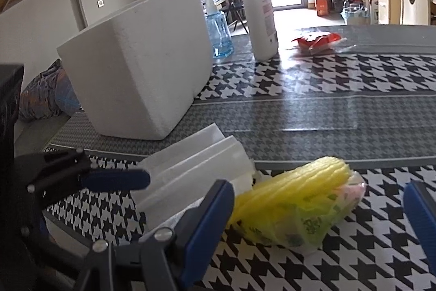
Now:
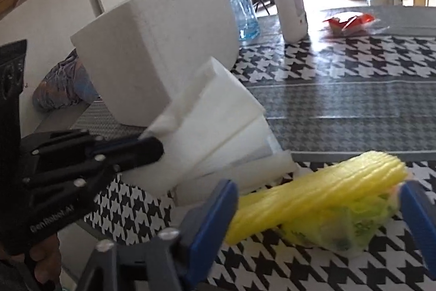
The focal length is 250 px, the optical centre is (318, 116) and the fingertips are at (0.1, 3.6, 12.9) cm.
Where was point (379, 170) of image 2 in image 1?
[324, 171]
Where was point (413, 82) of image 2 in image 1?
[373, 97]
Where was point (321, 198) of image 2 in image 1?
[271, 197]
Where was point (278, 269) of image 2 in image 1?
[240, 265]
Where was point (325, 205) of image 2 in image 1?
[275, 203]
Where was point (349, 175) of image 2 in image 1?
[297, 176]
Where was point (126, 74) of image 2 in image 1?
[107, 87]
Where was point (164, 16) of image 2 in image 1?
[145, 33]
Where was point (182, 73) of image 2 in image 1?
[159, 88]
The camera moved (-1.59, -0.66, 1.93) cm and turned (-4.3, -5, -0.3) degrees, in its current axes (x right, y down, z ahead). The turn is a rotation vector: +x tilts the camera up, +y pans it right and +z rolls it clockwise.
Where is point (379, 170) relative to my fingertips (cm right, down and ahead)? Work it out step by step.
In image 1: (324, 171)
Lens distortion: small
With the camera's turn undone = (324, 171) rotated by (4.3, 5, 0.3) degrees = (345, 152)
Disparity in x = 345 - 379 = -34 px
Pixels from centre = 345 - 318 = 27 px
Depth = (focal length * move right - pixels from centre * move ahead) / disparity = (250 * (-1.59) - 27 * 1.93) / (-34) = (-397.5 - 52.11) / (-34) = -449.61 / (-34) = 13.2 cm
Right of the camera: about 3.4 cm
Down from the camera: about 3.0 cm
Offset = (right, down, depth) - fingertips = (3.4, 3.0, 13.2) - (0.1, 3.6, 12.9) = (3.3, -0.6, 0.3) cm
Between the fingers? maybe
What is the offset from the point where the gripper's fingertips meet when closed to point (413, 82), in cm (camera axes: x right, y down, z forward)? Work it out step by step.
In image 1: (373, 97)
Lens distortion: too large to triangulate
Depth by eye: about 27.0 cm
Right of the camera: about 10.9 cm
Down from the camera: about -3.8 cm
Offset = (right, down, depth) - fingertips = (10.9, -3.8, 27.0) - (0.1, 3.6, 12.9) = (10.8, -7.4, 14.1) cm
Between the fingers? no
